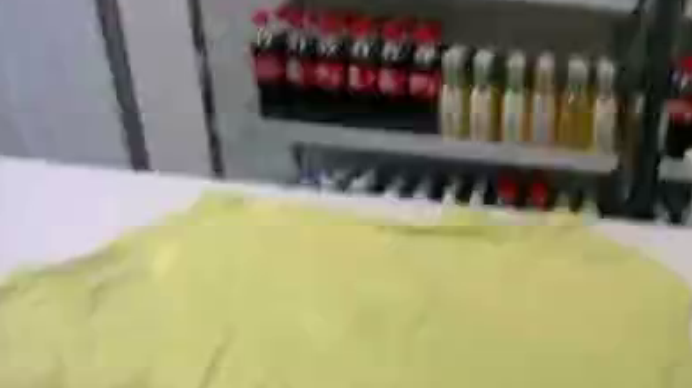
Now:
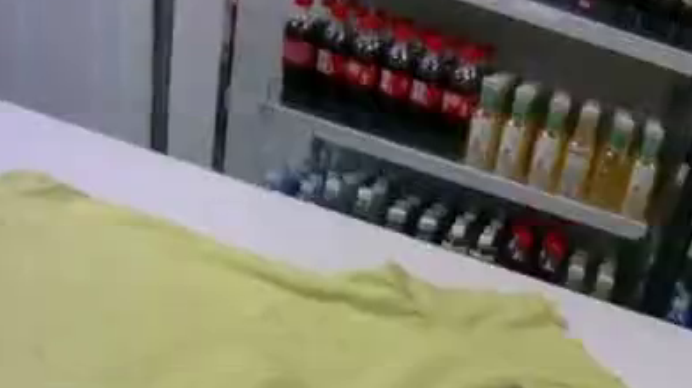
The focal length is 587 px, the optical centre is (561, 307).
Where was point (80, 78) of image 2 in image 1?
[52, 137]
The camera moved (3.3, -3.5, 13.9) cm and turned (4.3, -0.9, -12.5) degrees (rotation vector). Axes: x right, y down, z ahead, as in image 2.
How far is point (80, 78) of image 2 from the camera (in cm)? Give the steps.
Same point in image 1: (52, 137)
Lens distortion: too large to triangulate
Estimated depth ≈ 188.5 cm
